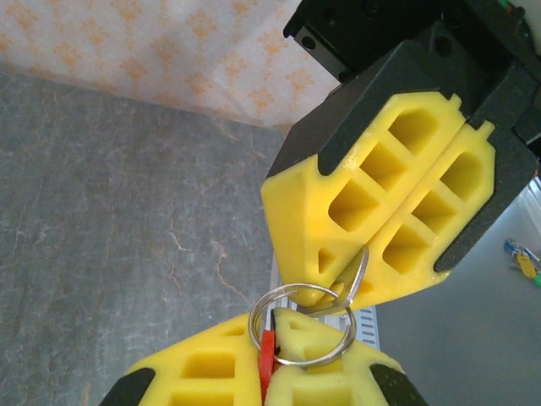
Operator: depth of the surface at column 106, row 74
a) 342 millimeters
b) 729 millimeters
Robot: b
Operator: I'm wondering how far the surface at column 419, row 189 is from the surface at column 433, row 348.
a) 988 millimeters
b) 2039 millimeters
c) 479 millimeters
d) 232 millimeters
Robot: c
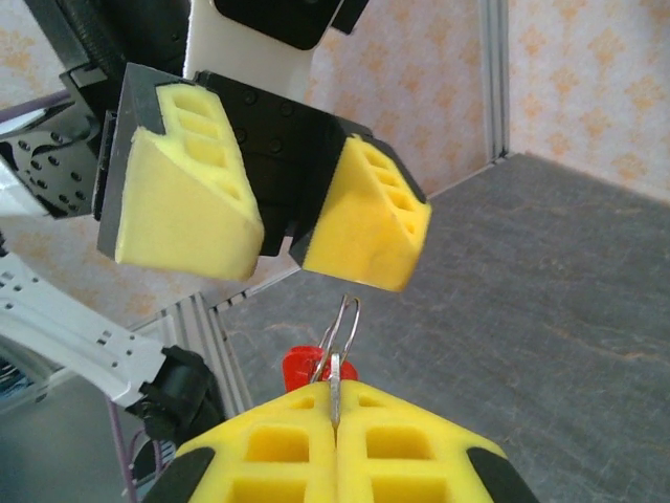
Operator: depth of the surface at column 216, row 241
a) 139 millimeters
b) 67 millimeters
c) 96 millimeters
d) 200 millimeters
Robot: c
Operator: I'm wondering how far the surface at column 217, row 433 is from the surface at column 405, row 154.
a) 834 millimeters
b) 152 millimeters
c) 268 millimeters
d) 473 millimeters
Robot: a
